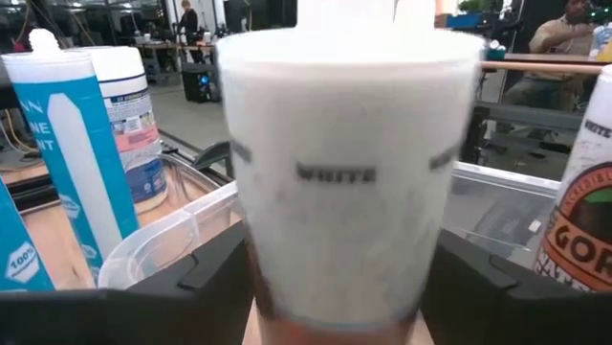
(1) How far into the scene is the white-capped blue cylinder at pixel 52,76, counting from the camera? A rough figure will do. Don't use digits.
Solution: Eight inches.
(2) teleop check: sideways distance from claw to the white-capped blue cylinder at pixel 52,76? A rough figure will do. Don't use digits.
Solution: Left seven inches.
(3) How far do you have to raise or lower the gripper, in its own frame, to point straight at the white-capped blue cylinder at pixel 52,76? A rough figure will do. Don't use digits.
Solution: Up two inches.
